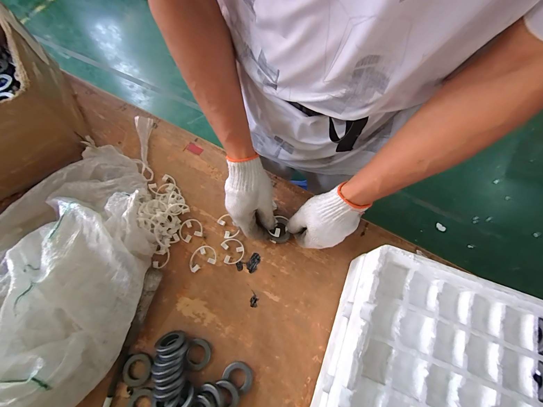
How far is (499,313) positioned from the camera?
332mm

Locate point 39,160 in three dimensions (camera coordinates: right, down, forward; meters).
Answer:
(-0.432, -0.080, 0.465)

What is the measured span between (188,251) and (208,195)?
0.12 metres

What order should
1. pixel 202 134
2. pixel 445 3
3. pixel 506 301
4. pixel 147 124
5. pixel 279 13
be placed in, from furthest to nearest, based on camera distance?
pixel 202 134
pixel 147 124
pixel 506 301
pixel 279 13
pixel 445 3

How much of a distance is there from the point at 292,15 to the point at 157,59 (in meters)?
1.81

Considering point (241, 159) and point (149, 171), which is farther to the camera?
point (149, 171)

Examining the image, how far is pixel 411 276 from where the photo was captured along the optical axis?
345mm

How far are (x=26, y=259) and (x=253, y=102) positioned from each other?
40.6cm

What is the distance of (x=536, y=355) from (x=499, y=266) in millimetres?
1199

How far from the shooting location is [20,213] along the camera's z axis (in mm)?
431

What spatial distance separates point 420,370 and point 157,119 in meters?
0.66

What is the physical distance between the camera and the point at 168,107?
1519 mm

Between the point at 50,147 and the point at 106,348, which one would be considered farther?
the point at 50,147

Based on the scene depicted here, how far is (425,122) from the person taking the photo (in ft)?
0.92

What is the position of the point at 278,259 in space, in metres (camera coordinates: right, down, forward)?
(0.013, 0.103, 0.457)

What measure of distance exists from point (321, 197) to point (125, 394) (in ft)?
1.39

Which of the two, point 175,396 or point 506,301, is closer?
point 506,301

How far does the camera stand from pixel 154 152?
0.54 m

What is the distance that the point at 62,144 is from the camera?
1.556 feet

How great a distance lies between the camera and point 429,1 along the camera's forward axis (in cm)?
18.0

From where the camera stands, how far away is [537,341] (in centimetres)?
31.4

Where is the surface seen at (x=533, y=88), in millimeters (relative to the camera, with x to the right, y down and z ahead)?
(226, -99, 214)

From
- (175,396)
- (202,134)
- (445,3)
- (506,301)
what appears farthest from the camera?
(202,134)
